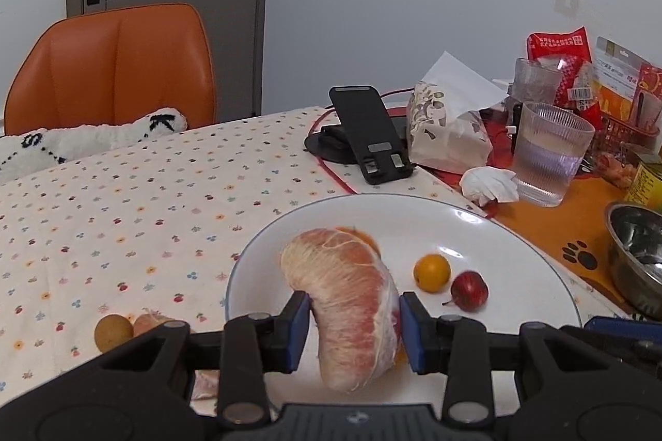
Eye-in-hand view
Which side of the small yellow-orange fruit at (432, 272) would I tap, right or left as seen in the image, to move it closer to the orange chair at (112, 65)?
right
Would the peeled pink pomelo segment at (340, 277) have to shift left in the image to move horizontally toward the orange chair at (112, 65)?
yes
